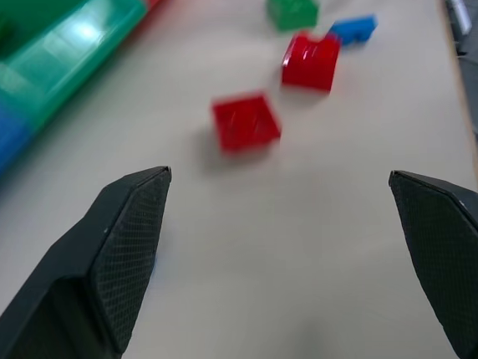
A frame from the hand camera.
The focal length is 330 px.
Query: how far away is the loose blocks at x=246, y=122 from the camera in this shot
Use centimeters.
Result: 17.5 centimeters from the camera.
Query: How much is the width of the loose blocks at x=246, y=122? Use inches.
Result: I'd say 1.3 inches.
